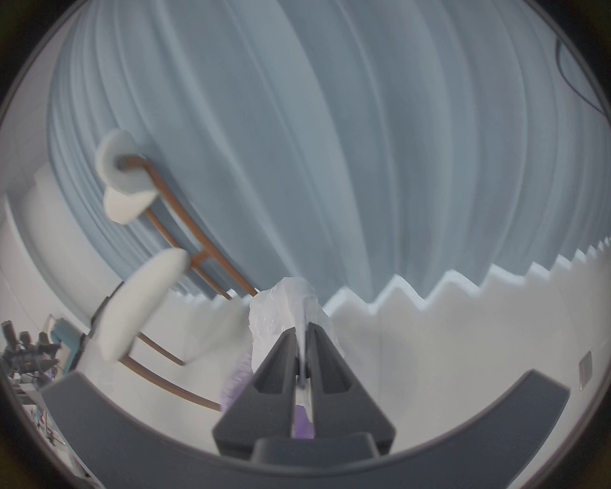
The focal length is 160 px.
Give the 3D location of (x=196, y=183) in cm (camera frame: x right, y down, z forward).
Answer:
(-29.3, -16.6, 38.1)

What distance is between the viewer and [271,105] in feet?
0.90

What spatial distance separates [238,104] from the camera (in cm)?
24.5

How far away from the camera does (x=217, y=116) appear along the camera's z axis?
235 mm

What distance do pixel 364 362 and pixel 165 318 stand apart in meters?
1.28

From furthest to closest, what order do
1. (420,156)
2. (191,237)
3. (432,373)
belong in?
(191,237), (432,373), (420,156)

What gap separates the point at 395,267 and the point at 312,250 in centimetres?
29.0

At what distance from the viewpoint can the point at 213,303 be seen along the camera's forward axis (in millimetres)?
858

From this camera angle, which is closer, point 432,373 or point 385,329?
point 432,373

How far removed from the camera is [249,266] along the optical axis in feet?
1.79

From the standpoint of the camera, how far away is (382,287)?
0.48 m

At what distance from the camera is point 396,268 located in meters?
0.51

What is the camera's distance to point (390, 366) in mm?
372

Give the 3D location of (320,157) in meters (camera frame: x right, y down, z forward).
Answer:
(0.028, -0.156, 0.272)

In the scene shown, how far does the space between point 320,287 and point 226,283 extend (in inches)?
20.66

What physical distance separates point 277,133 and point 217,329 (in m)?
0.85

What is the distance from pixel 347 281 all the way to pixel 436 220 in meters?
0.35

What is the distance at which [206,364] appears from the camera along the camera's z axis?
56.1 centimetres

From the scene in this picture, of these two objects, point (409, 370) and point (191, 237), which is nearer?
point (409, 370)

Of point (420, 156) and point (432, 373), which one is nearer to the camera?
point (420, 156)

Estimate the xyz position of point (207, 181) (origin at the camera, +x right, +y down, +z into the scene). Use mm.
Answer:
(-266, -173, 394)

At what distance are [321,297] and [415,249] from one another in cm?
33.4

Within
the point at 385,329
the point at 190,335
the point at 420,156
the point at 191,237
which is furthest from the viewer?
the point at 190,335
